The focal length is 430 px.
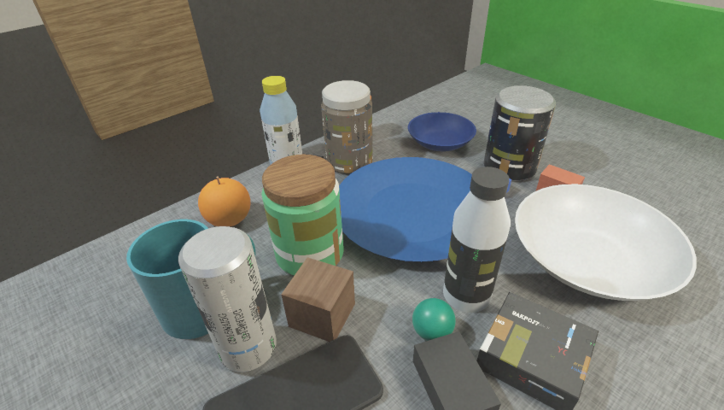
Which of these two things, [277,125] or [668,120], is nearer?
[277,125]

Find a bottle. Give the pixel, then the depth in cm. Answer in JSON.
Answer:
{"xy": [279, 120], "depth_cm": 57.3}

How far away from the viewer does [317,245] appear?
1.438 feet

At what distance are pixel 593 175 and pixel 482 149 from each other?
0.16 metres

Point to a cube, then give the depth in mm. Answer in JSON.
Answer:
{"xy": [319, 299], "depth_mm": 386}

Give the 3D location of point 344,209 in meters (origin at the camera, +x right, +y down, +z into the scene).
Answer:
(-0.022, 0.006, 0.536)

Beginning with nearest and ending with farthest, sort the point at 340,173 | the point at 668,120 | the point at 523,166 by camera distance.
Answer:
1. the point at 523,166
2. the point at 340,173
3. the point at 668,120

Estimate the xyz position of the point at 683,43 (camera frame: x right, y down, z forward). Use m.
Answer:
(0.484, -0.244, 0.649)

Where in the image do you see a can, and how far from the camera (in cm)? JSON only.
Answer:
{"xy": [519, 131], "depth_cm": 54.3}

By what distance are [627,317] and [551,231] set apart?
0.12m

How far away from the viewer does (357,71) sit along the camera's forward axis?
278.2 centimetres

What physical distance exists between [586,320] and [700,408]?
0.10 m

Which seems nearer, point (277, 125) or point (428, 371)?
point (428, 371)

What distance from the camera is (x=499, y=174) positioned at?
35.7 centimetres

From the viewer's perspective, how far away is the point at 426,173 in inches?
23.51

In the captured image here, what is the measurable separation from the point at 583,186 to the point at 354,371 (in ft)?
1.16

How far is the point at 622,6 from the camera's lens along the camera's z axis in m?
0.69

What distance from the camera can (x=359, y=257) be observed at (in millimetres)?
492

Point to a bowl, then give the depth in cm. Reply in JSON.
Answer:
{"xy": [441, 131], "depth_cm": 69.7}

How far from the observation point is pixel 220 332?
345 mm

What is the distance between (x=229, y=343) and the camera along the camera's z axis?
35.4 cm
